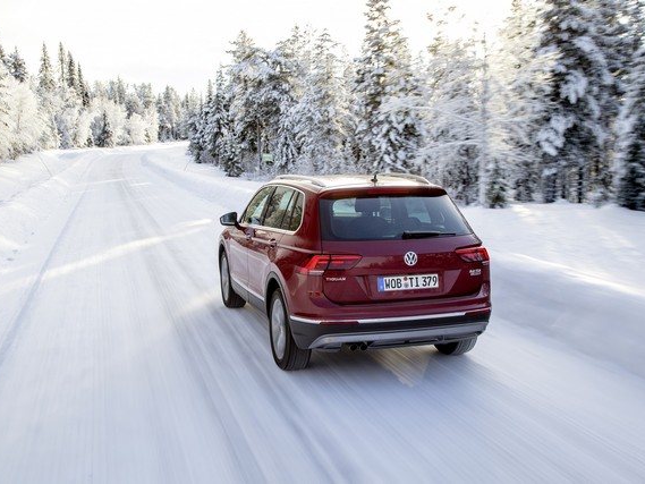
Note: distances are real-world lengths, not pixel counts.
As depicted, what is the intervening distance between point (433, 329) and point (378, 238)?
0.85 meters

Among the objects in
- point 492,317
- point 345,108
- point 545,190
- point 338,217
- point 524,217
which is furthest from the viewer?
point 345,108

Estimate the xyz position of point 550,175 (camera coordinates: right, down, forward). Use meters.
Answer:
(11.50, -3.38, 28.54)

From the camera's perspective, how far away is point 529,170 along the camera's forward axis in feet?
94.7

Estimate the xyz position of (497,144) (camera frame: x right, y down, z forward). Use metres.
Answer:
(6.10, -3.41, 19.73)

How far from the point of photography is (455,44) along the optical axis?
70.2ft

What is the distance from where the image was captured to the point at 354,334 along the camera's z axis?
437 cm

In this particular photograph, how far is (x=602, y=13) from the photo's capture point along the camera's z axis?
27.6 meters

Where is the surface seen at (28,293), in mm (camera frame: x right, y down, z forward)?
(-4329, 752, 8184)

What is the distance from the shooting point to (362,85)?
110ft

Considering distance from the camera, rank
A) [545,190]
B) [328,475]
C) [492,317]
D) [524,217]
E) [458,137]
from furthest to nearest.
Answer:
[545,190], [458,137], [524,217], [492,317], [328,475]

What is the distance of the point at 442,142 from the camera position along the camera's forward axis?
2123 centimetres

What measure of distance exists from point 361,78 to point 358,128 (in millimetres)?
2997

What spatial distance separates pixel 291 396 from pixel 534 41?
1982 centimetres

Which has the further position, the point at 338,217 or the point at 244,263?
the point at 244,263

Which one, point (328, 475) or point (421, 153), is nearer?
point (328, 475)

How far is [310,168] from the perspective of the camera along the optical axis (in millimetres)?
43989

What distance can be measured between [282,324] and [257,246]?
1062 millimetres

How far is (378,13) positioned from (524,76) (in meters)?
16.8

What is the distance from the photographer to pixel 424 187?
4.94m

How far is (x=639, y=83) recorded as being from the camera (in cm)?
1480

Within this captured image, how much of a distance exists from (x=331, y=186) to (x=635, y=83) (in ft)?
44.1

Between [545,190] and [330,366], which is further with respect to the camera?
[545,190]
